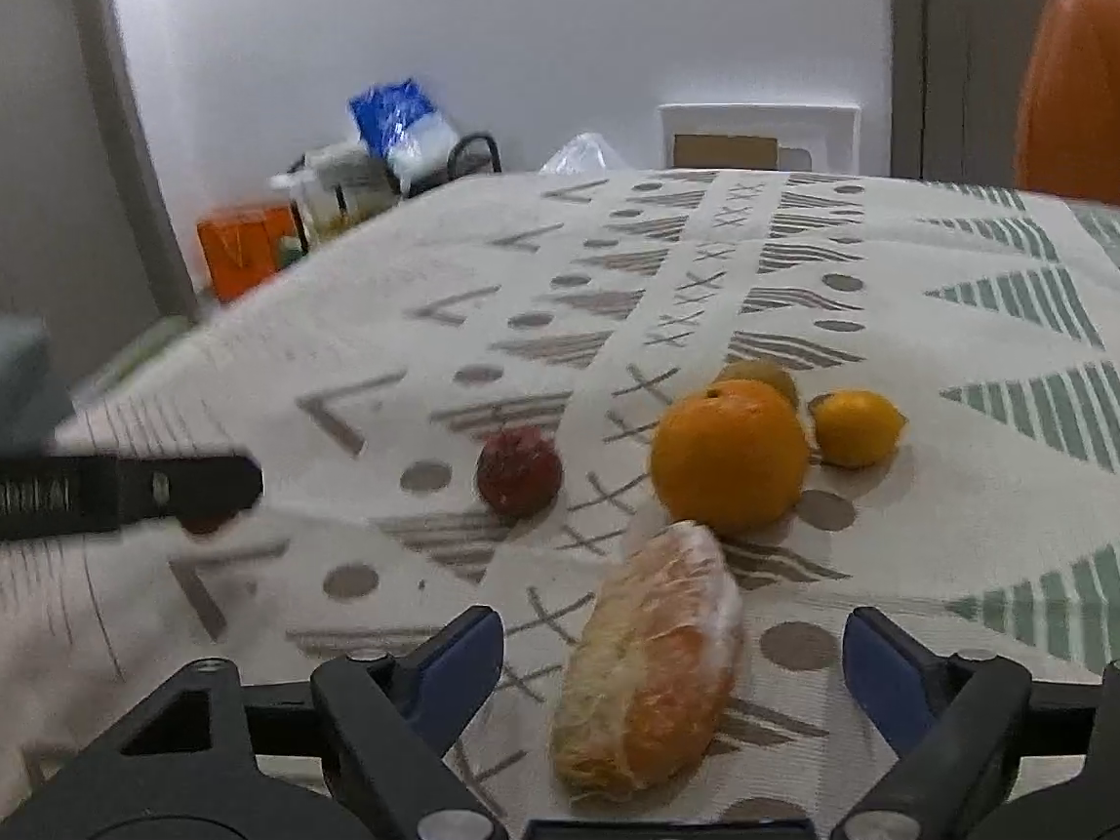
Is the width of the apple smaller than 0.015m?
a. Yes b. No
b.
If you use the apple as a reference, is the small lemon on the left or the right in the photo?
a. left b. right
b.
